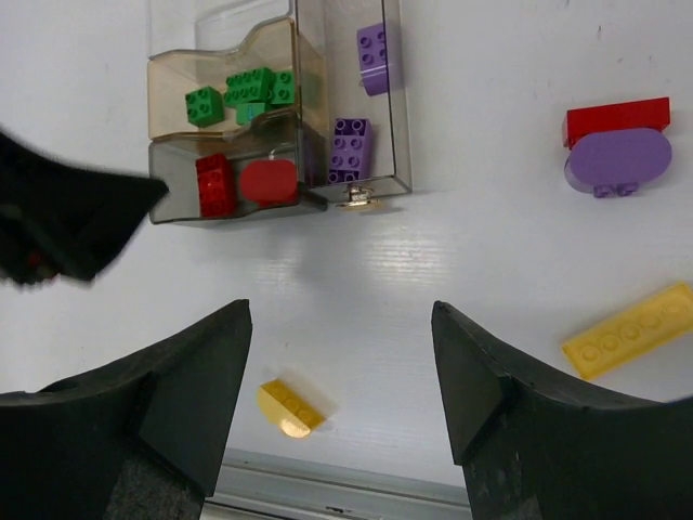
Input: which way does the red brick at <616, 118> need to move to get to the long side compartment purple legos? left or right?
Output: Left
Input: In the wrist camera's frame, what's the left/right, up/down and forward/back translation from the purple oval plate at <617, 165> to the long yellow brick at <630, 330>? (Unit: centimetres)
Output: Right by 1.8 centimetres / down by 11.9 centimetres / forward by 1.4 centimetres
Input: The red brick at <616, 118> stays where it is. Does the long yellow brick at <630, 330> need to move up or down in the image to get there?
Output: Up
